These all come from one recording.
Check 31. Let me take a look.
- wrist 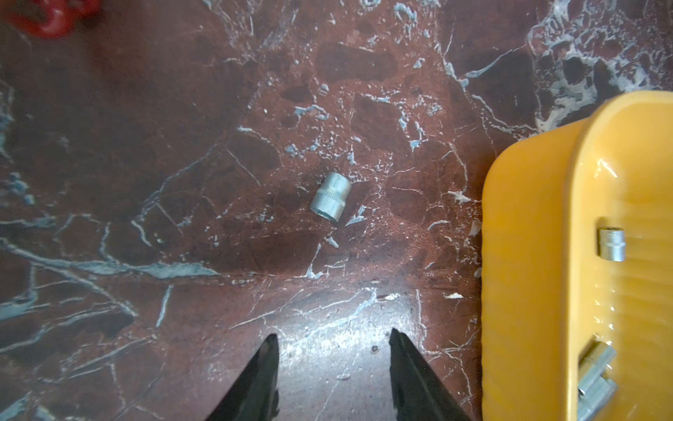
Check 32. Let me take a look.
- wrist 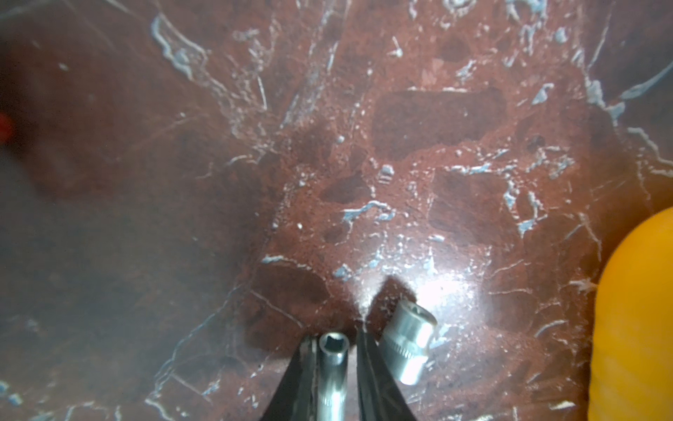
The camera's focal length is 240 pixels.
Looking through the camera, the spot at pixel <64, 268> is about 0.078 meters away.
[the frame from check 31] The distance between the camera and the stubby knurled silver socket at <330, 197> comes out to 0.130 meters.
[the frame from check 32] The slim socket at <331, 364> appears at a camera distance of 0.089 meters.
